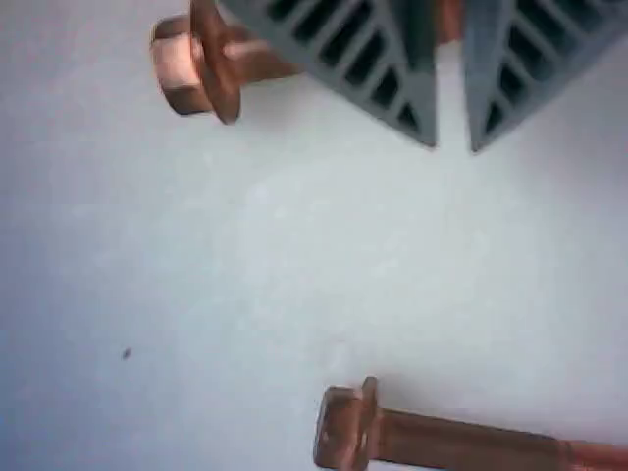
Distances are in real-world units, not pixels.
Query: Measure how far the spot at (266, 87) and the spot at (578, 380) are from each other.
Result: Straight line: 17.8 centimeters.
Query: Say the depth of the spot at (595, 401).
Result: About 17.4 centimeters from the camera.
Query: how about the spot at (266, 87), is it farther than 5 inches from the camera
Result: yes
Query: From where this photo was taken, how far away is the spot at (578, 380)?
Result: The depth is 17.7 centimeters.
